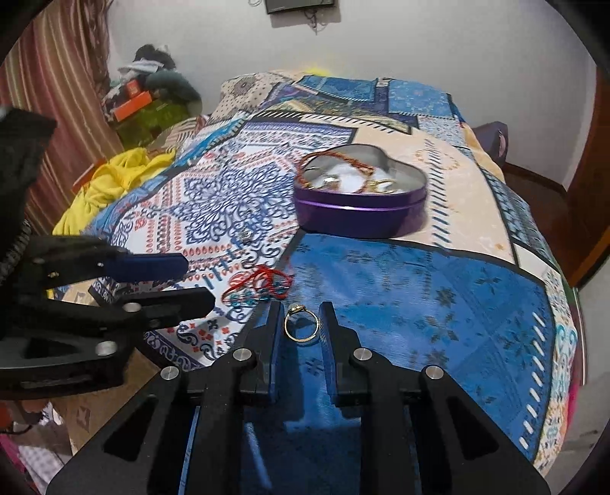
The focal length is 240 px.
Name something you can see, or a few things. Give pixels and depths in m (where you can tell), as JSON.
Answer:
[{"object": "shiny gold ring", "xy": [302, 324]}, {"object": "glossy metal heart tin", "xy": [360, 213], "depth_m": 0.146}]

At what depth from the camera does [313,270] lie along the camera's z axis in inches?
5.95

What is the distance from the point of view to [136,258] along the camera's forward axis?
123 mm

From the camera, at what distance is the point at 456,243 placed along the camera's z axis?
13.8cm

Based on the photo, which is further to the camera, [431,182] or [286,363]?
[431,182]

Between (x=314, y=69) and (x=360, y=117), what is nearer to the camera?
(x=360, y=117)

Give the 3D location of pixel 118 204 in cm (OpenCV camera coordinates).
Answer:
(-19.2, -5.1, 19.7)

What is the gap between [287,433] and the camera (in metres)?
0.087

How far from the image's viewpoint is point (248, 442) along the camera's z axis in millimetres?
84

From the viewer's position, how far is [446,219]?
0.157 meters

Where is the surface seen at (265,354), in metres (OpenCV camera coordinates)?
(-0.012, 0.038, 0.080)

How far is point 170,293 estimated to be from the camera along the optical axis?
10.5 cm

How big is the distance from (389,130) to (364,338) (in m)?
0.287

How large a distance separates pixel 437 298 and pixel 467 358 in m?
0.040

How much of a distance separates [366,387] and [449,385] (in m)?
0.029

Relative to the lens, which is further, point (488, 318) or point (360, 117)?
point (360, 117)

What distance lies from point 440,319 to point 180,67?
205.0cm

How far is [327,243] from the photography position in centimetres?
16.3
